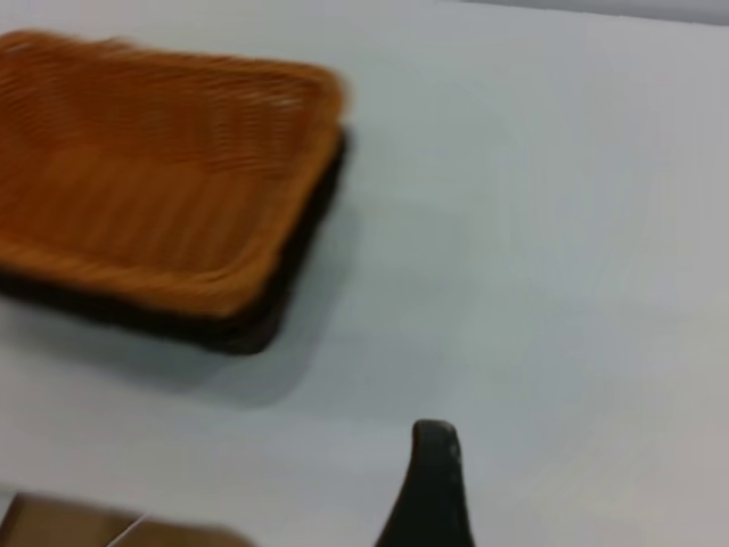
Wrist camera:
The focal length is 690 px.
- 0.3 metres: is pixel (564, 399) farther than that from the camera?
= yes
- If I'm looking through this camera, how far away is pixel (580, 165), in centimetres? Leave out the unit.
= 60.5
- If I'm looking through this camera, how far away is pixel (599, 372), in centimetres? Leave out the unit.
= 49.9
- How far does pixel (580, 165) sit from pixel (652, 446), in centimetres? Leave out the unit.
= 25.1
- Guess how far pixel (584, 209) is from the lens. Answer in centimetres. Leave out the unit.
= 57.9
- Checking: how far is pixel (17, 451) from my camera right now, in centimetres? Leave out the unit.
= 48.5
